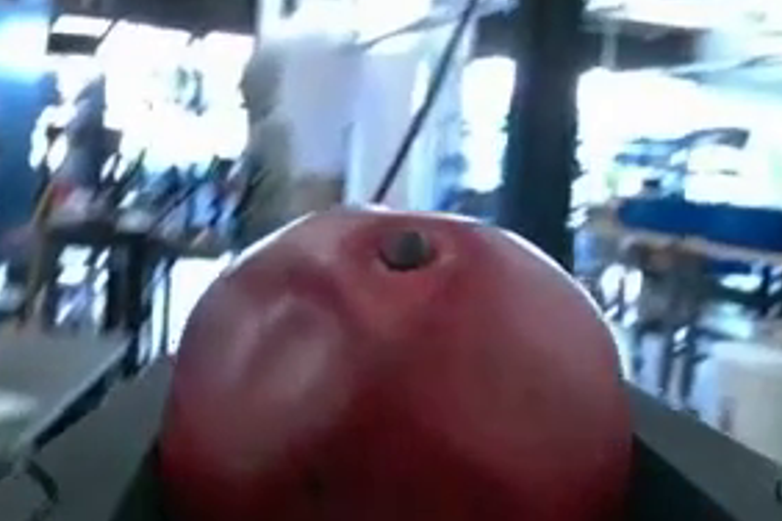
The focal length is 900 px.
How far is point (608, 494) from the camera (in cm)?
7.7
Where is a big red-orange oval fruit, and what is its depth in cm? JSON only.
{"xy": [400, 419], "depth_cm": 7.4}
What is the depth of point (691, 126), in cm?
481.6
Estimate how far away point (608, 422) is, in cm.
7.9
